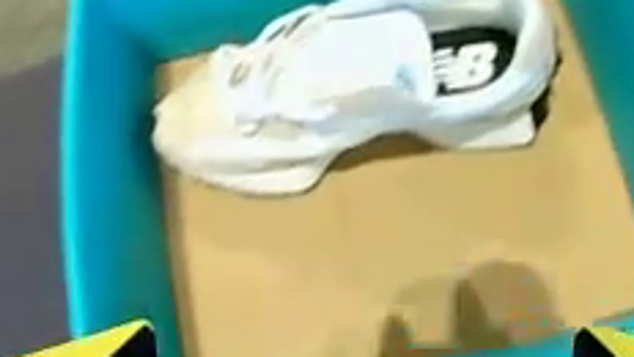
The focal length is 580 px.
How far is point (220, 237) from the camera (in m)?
0.421
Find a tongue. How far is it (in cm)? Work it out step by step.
Position in the image: (358, 53)
Opposite edges: (297, 56), (429, 56)
Span in pixels = 429 − 297 = 132 px
Actual span ≈ 8.6 cm
Distance = focal length × actual span / span in pixels = 580 × 8.6 / 132 = 37.8 cm
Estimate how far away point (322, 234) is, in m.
0.417
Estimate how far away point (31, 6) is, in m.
1.530
